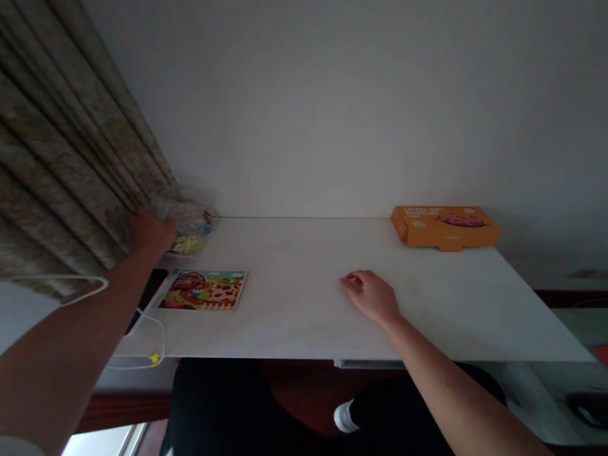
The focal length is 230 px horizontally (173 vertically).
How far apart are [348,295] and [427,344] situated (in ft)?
0.52

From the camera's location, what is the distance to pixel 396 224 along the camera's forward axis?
0.65 m

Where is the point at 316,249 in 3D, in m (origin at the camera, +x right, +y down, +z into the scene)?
(0.033, 0.074, 0.601)

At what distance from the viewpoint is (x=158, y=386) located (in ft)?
1.61

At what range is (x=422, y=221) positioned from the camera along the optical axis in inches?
23.60

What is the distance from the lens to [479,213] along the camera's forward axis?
61.8cm

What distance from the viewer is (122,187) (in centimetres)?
50.3

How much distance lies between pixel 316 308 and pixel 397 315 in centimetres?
15.2

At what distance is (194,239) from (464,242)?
0.67 meters

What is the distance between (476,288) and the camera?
0.50m

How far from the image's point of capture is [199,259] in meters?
0.57

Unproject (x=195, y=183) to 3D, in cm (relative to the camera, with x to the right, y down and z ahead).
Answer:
(-28.4, -15.4, 60.7)

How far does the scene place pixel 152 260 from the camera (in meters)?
0.41

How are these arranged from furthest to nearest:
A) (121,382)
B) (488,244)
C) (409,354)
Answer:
(488,244) > (121,382) > (409,354)

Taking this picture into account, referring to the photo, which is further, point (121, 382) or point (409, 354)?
point (121, 382)

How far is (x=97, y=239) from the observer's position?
42.8cm

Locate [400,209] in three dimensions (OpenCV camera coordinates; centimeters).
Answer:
(27.0, -6.9, 65.3)

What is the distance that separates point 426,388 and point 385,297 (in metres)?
0.17

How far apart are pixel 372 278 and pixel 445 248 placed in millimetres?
256

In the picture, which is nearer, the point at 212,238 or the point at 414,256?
the point at 414,256

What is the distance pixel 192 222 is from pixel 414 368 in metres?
0.56

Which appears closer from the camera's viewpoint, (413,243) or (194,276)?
(194,276)

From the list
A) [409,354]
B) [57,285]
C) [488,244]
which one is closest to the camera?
[409,354]
